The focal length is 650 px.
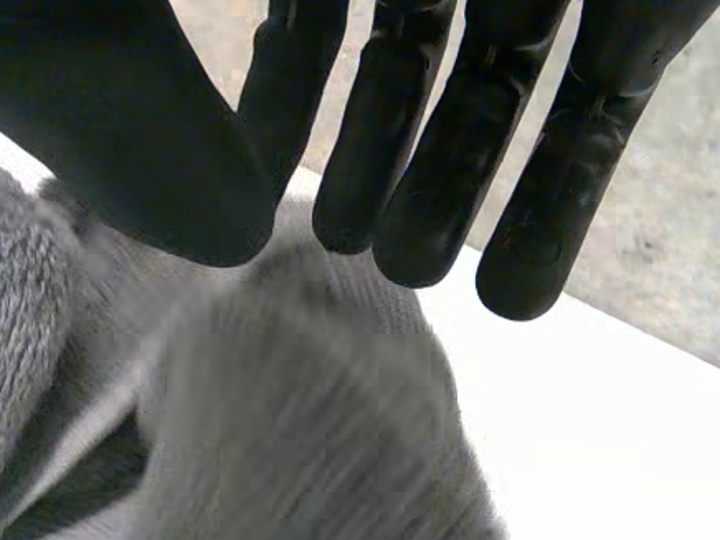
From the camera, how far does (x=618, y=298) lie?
2.133ft

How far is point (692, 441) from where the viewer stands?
0.51 metres

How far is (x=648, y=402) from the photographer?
0.54 m

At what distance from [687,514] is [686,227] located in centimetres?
28.3

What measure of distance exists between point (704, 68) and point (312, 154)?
40.3 cm

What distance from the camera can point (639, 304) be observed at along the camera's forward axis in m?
0.64

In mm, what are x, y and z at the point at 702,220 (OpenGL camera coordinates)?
(308, 44, -606)

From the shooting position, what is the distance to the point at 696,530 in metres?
0.42

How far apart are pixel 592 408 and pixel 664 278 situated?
190mm

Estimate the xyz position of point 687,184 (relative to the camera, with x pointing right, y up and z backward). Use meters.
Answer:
(0.295, 0.077, -0.607)

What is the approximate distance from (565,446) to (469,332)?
12.6cm

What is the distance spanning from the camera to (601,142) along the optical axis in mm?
121

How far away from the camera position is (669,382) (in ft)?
1.88

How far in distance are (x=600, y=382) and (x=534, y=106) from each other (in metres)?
0.28

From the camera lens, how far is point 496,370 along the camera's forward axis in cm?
50.9

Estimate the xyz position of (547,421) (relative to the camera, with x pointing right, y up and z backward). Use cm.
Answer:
(13.5, -11.0, -47.5)

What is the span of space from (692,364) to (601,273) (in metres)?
0.12

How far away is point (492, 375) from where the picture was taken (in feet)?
1.65
